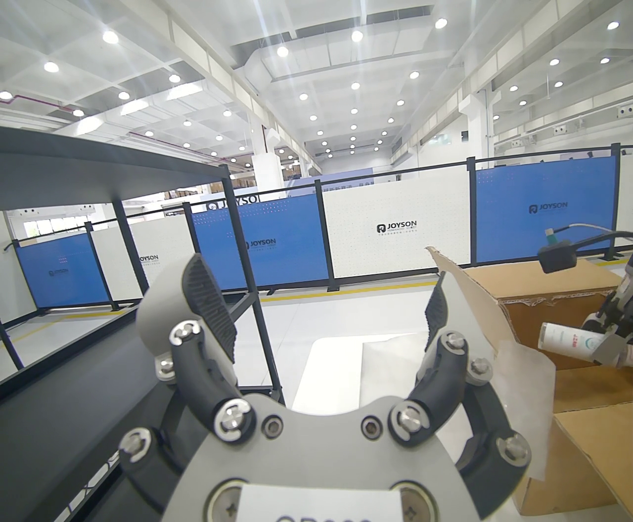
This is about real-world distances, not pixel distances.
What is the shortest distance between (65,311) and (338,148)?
611.6cm

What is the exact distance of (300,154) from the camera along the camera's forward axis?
5785 mm

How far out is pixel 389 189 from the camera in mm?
2320

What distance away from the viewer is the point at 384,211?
7.793ft

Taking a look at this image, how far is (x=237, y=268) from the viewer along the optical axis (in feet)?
8.736

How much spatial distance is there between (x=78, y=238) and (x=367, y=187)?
3.501 metres

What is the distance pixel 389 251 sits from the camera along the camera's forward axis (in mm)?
2477

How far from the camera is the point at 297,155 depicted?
5.741 m

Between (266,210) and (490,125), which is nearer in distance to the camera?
(266,210)

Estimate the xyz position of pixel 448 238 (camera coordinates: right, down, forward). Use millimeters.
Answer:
(1272, -238, 2381)

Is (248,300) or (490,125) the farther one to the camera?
(490,125)

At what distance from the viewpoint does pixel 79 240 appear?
8.964 feet

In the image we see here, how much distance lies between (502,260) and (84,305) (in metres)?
5.134

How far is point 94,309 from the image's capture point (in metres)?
3.087

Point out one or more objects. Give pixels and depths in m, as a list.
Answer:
- dark rack [149,163]: 0.376 m

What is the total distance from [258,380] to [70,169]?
136.0 cm

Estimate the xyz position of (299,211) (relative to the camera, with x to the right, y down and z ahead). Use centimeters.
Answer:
(-23.6, -52.3, 245.9)

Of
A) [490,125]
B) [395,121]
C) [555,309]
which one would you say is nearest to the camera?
[555,309]
